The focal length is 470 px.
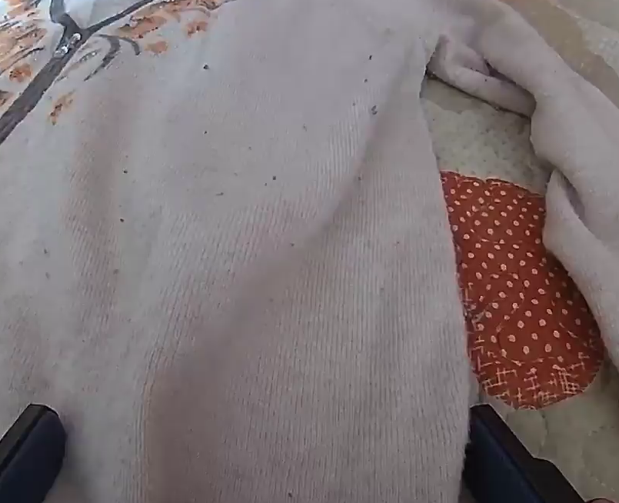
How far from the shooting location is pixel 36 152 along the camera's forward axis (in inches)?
6.43

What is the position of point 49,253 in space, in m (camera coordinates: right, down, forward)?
(-0.078, 0.000, 0.127)

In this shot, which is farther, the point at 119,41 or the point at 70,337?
the point at 119,41

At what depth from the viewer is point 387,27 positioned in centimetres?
21.5

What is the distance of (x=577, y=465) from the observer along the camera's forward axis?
98 millimetres

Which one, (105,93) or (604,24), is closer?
(105,93)

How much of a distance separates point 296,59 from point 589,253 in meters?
0.140

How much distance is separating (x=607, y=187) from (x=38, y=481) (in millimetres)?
183

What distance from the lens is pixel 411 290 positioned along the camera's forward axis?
12.6 cm

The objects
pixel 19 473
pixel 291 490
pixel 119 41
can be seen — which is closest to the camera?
pixel 19 473

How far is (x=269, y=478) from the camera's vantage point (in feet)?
0.304

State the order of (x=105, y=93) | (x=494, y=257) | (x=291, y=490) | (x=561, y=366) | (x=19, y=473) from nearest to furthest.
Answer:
(x=19, y=473), (x=291, y=490), (x=561, y=366), (x=494, y=257), (x=105, y=93)

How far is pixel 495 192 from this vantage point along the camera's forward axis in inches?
6.58

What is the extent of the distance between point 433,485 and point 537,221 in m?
0.106

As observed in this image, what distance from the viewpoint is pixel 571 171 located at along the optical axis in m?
0.146

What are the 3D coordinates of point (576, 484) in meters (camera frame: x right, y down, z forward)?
(0.068, 0.056, 0.094)

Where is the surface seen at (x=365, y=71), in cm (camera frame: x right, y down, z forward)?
(2.5, -7.5, 18.8)

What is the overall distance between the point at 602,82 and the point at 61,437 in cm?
31.2

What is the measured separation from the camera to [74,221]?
0.134m

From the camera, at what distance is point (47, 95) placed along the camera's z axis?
0.200m

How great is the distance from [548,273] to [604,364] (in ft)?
0.118

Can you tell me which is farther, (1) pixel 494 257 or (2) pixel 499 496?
(1) pixel 494 257

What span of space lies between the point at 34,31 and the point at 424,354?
0.347 metres
